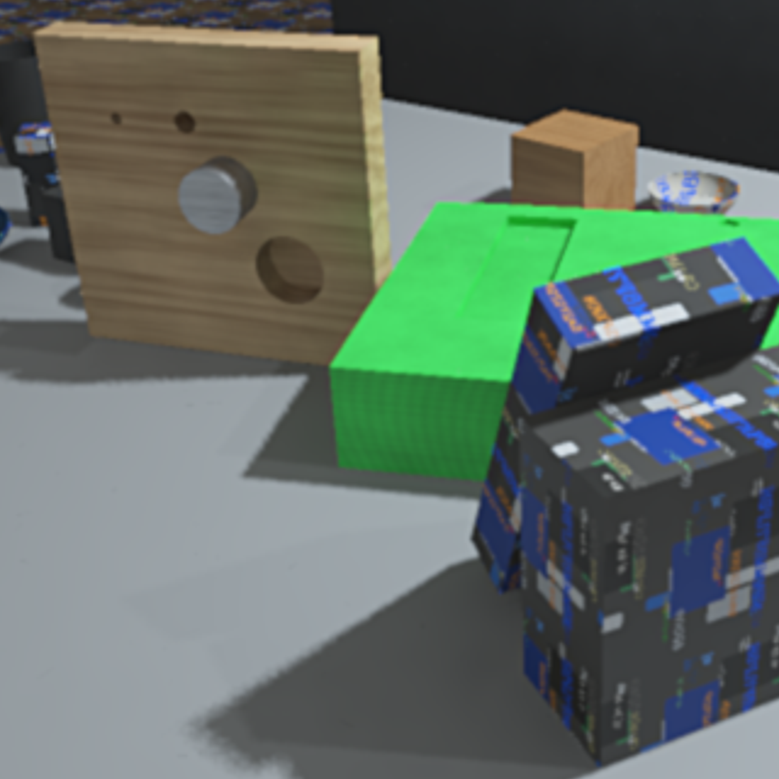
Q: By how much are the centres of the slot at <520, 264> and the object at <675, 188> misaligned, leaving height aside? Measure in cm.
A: 24.1
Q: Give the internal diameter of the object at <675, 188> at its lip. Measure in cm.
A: 5.9
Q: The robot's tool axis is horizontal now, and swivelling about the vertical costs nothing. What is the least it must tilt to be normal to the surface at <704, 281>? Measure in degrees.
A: 67
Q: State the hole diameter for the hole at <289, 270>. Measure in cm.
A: 4.1
